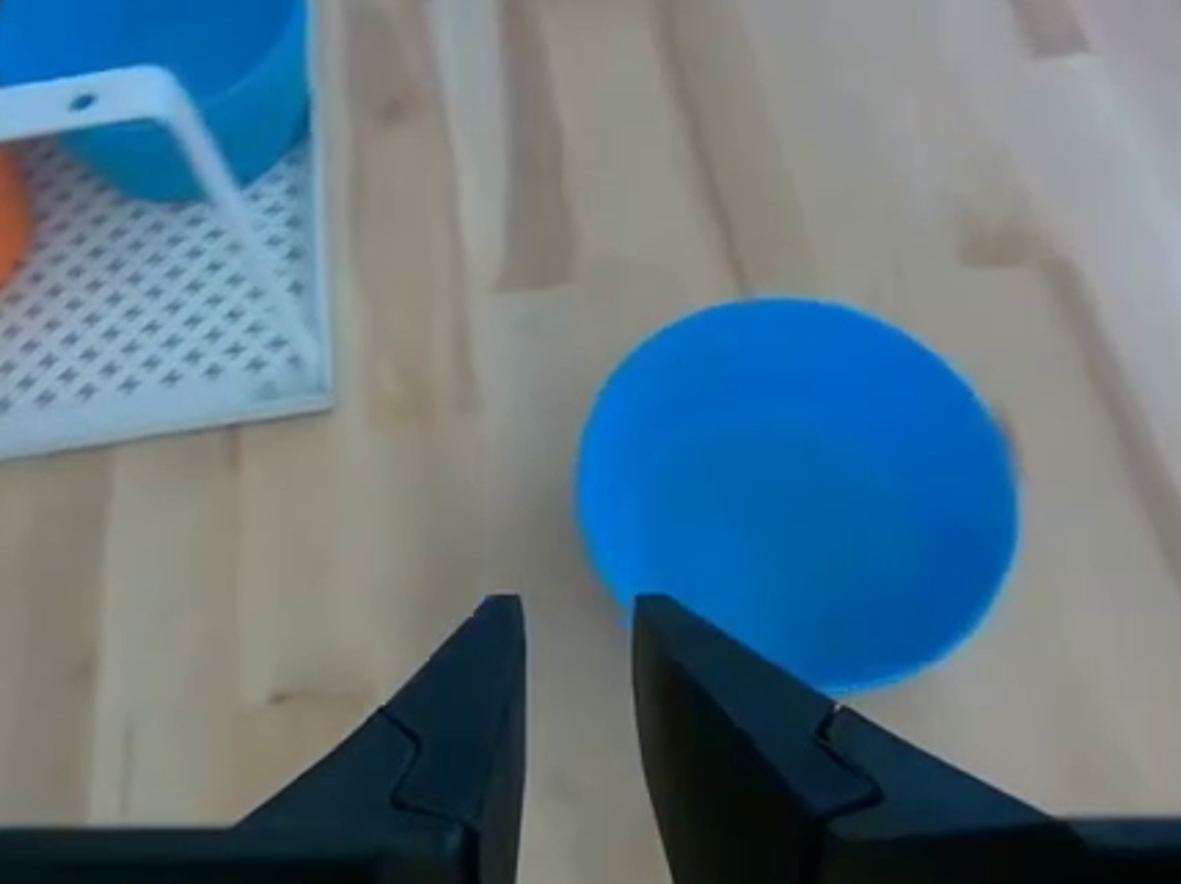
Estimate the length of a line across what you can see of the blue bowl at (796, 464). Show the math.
Real span ≈ 12.0 cm
Edge pixels: (598, 398), (1005, 572)
Apparent span = √((1005 − 598)² + (572 − 398)²) = 443 px
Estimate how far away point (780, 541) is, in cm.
28.8
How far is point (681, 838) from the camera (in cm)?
8.9
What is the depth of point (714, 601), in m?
0.282
